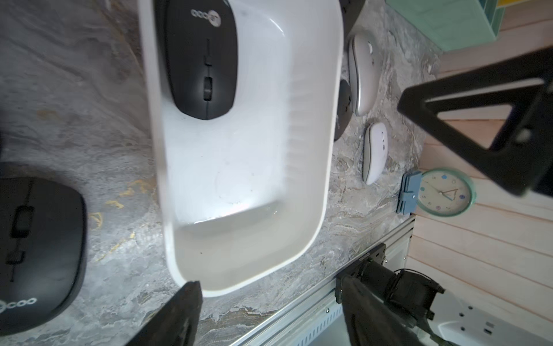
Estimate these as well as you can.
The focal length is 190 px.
In the photo, the black mouse is found to the left of the gripper.
Measured against the claw, the white storage box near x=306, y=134 lies right.
Moving straight along its axis, the tool tip reaches the level of the black mouse after 103 mm.
Along where the gripper points, the separation between its tips and the white storage box is 156 mm.
